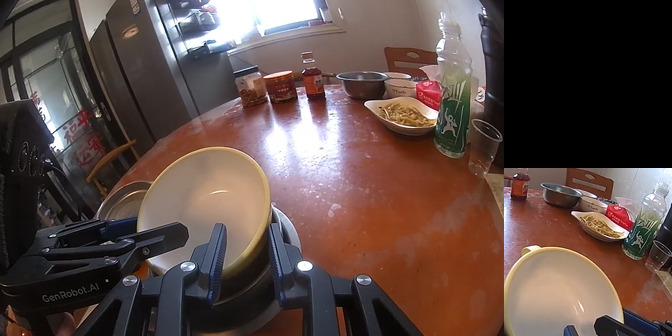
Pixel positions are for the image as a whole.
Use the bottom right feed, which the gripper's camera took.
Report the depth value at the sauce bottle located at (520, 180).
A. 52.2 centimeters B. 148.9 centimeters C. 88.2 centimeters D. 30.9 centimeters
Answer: A.
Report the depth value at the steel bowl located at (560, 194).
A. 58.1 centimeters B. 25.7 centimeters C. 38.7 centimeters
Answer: A.
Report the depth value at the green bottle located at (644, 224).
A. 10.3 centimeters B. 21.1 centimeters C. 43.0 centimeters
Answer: C.
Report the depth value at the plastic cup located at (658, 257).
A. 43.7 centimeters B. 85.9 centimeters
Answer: A.
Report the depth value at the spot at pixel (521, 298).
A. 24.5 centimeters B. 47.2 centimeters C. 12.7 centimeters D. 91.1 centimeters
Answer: C.
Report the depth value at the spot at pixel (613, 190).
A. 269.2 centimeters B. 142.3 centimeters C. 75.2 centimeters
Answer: B.
